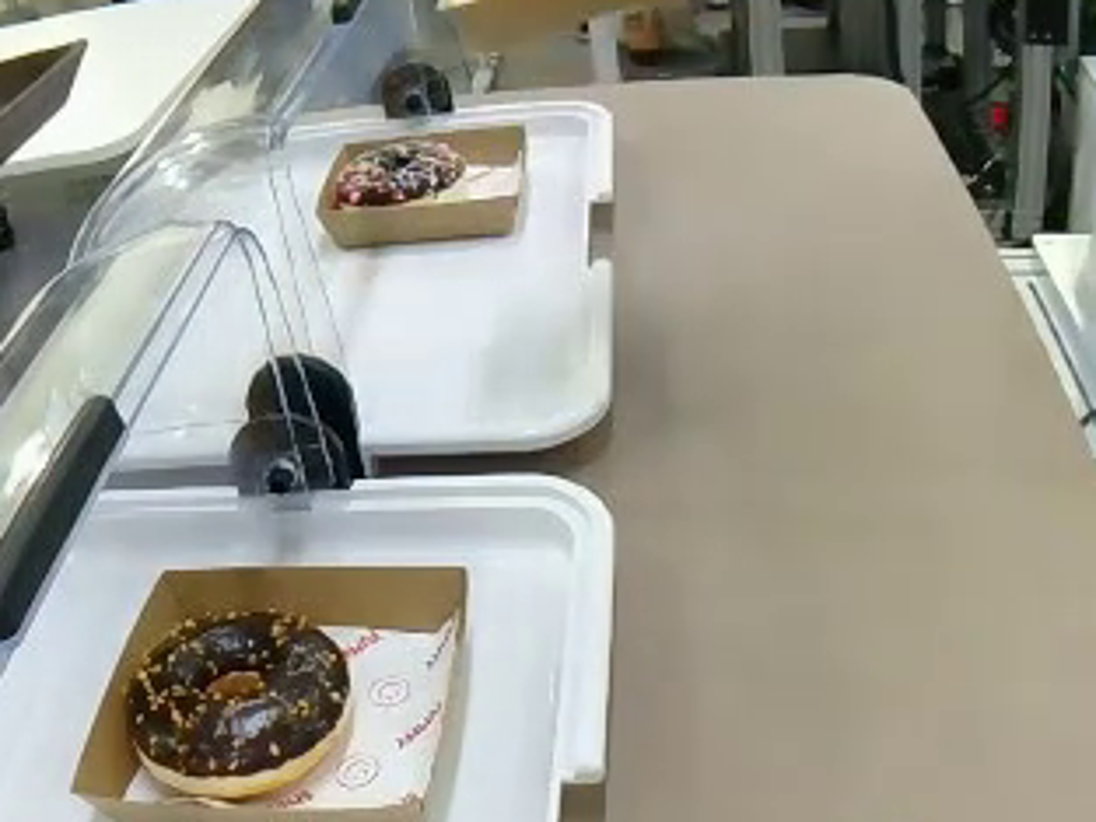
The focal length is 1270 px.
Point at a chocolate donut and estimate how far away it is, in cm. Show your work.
Location: (243, 690)
Edges: (132, 722), (346, 689)
Apparent size = √((346 − 132)² + (722 − 689)²) = 217 px
Physical size ≈ 8.8 cm
Depth = focal length × physical size ÷ apparent size = 1270 × 8.8 ÷ 217 = 51.5 cm
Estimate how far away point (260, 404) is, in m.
0.60
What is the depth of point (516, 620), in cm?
54.8
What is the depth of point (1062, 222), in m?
2.31
